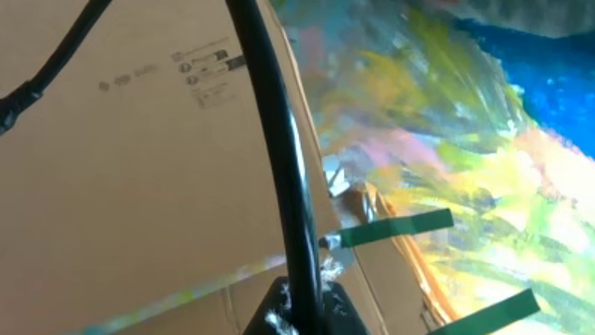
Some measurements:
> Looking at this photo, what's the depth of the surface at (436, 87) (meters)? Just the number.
1.359
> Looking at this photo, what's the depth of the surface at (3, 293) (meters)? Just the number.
0.923
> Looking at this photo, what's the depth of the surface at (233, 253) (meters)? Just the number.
1.096
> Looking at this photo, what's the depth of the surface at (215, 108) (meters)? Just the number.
0.715
